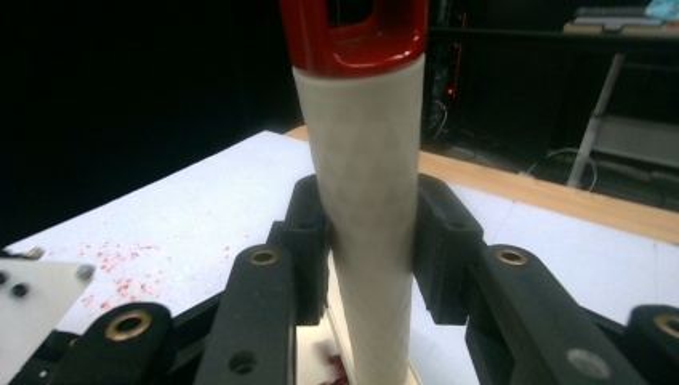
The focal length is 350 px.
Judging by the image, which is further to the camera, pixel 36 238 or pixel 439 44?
pixel 439 44

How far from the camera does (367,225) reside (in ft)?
0.263

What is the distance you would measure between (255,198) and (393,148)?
35.9 cm

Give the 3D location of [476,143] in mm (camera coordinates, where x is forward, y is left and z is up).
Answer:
(1831, -725, 256)

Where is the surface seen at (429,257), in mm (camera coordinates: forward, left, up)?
(82, -21, -15)

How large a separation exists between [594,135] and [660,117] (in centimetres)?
19.8

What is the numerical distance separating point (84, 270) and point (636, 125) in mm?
1676

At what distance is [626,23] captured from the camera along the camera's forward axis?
2.978 ft

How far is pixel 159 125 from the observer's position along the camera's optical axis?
3.641 ft

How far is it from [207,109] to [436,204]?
1290 mm

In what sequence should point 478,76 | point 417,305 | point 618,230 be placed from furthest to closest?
point 478,76
point 618,230
point 417,305

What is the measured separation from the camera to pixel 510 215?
0.358 metres

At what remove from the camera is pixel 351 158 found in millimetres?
71

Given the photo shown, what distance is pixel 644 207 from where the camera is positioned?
15.20 inches

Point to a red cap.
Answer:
(357, 37)

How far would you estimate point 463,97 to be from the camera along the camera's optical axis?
1806mm

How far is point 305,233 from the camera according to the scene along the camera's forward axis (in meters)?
0.077

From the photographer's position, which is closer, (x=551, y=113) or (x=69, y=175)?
(x=69, y=175)
